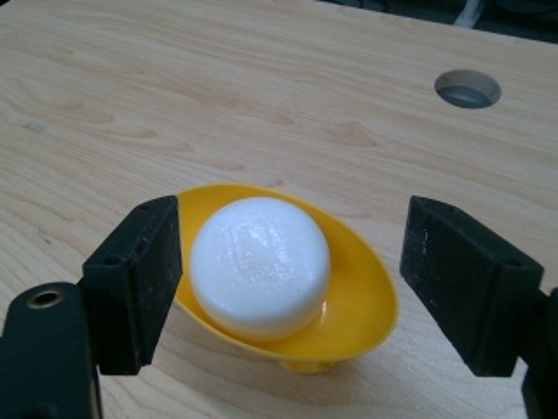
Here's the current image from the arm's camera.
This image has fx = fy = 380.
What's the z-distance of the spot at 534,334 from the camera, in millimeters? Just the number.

69

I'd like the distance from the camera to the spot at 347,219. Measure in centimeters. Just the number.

25.0

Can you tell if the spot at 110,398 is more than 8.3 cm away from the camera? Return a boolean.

True

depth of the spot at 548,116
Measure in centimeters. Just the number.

29.1

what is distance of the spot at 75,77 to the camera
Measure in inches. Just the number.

14.3

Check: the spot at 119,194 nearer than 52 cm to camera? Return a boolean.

True

